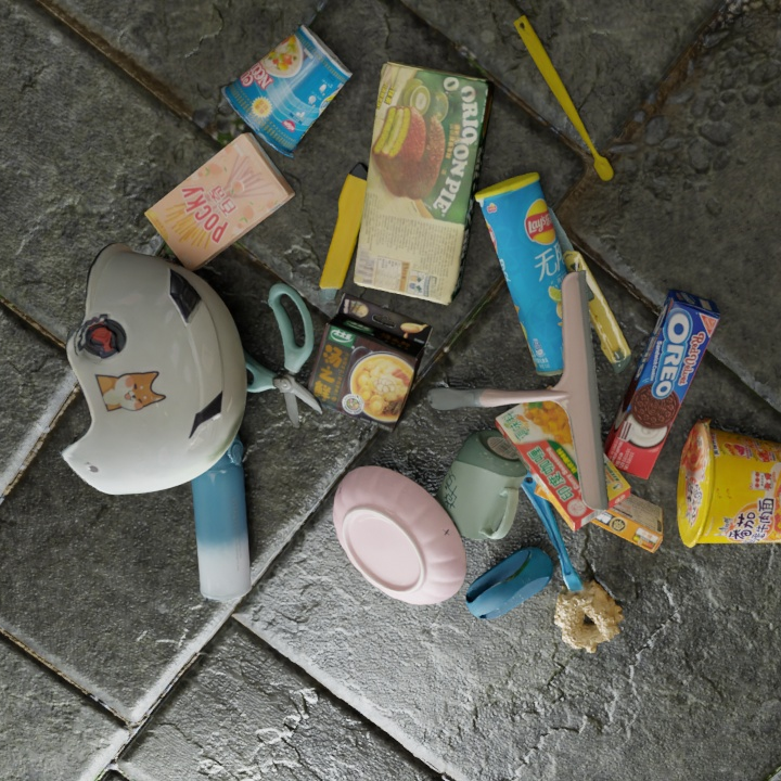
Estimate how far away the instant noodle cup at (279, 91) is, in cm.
105.0
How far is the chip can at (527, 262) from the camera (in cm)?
107.9
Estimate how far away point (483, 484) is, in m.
1.11
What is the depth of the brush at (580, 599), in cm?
120.6
